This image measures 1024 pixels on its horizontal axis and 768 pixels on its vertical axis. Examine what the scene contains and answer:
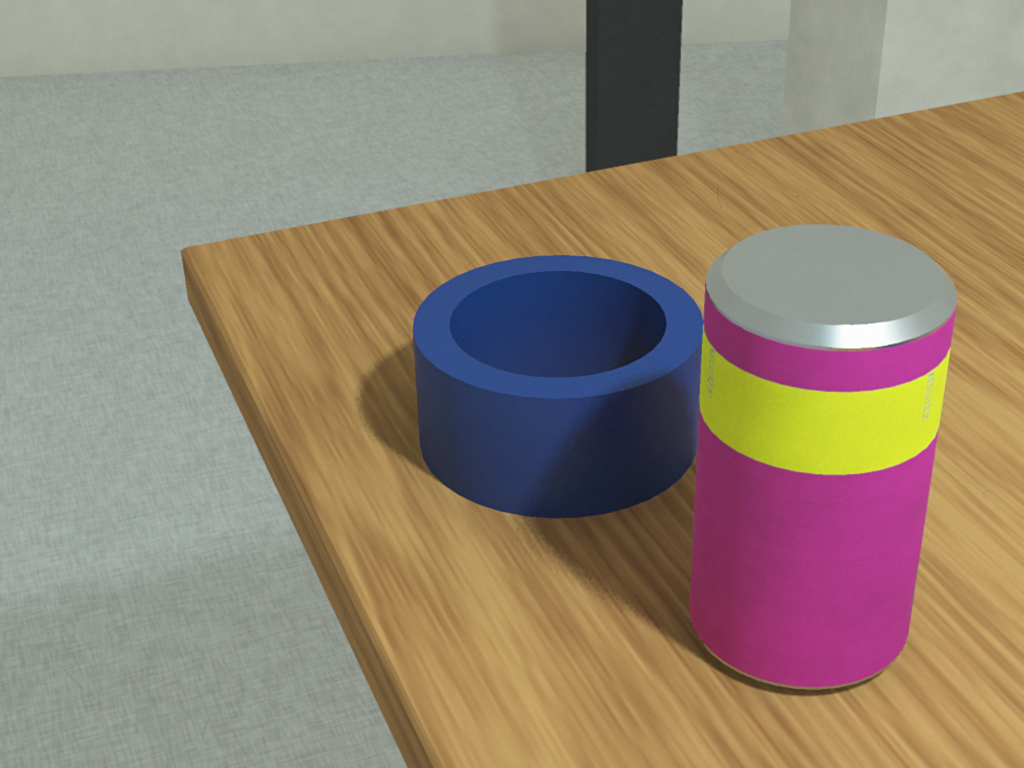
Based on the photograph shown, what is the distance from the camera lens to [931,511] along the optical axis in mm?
526

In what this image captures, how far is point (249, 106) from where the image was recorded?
2702mm

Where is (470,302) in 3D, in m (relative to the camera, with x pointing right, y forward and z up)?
(-0.015, 0.566, 0.030)

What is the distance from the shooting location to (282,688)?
1.452 m

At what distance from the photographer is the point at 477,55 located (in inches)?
114.02

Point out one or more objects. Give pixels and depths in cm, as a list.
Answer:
- can [816,450]: 40.5 cm

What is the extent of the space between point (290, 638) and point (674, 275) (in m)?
0.932

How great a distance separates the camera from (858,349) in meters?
0.388

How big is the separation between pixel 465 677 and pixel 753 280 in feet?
0.482

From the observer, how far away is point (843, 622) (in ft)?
1.428

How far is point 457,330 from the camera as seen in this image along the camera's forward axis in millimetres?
561

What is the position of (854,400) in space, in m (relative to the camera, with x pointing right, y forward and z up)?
(0.087, 0.396, -0.004)

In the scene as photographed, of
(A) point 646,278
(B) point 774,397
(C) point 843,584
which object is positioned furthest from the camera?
(A) point 646,278

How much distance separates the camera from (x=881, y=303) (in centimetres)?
39.9

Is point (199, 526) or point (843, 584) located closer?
point (843, 584)

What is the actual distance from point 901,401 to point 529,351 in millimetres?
216

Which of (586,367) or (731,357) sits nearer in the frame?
(731,357)

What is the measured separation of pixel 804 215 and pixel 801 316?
0.340 metres
